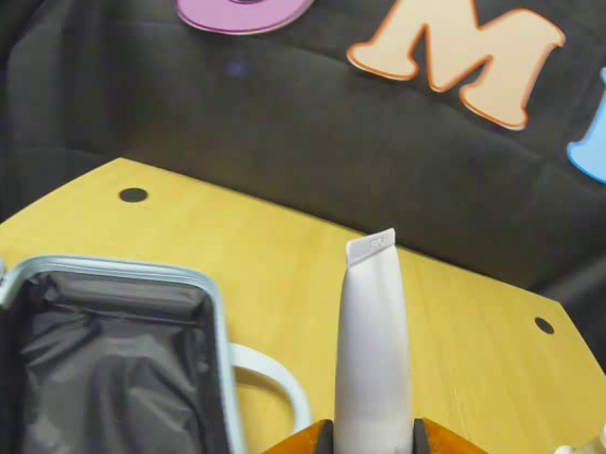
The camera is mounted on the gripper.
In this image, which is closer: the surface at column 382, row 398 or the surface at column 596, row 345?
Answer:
It's the surface at column 382, row 398.
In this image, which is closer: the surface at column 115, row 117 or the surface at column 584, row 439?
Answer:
It's the surface at column 584, row 439.
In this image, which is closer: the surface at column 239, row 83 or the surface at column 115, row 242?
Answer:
It's the surface at column 115, row 242.
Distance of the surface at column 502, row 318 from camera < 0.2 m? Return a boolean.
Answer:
False
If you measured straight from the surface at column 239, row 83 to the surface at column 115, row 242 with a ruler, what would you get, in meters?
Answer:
It's about 0.358 m.
